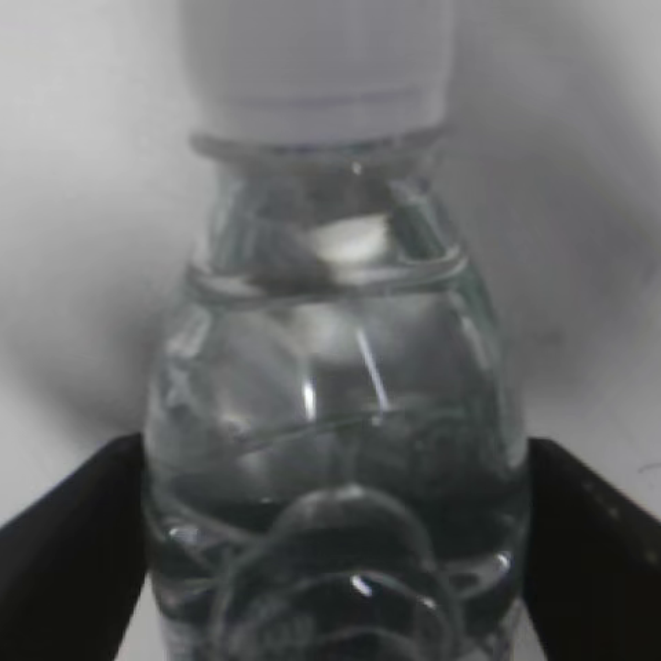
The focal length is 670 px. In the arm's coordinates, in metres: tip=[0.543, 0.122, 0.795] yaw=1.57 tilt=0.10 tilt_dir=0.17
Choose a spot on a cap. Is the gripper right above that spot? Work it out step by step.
Cap: pixel (313, 55)
Spot straight below the gripper: (326, 405)
Gap right in the picture ≈ -0.002 m
Gap up in the picture ≈ 0.069 m
Picture right, in the arm's axes = (cos(yaw), sin(yaw)) = (cos(1.57), sin(1.57)) = (0.001, 1.000)
Picture up, in the arm's axes = (-sin(yaw), cos(yaw)) = (-1.000, 0.001)
Move = gap right × picture right + gap up × picture up = -0.002 × (0.001, 1.000) + 0.069 × (-1.000, 0.001) = (-0.069, -0.002) m
New position = tip + move = (0.543, 0.122) + (-0.069, -0.002) = (0.474, 0.120) m
Distance to move = √((-0.069)² + (-0.002)²) = 0.069 m
Lined up (within 0.02 m)? 0.069 ≥ 0.02, so no
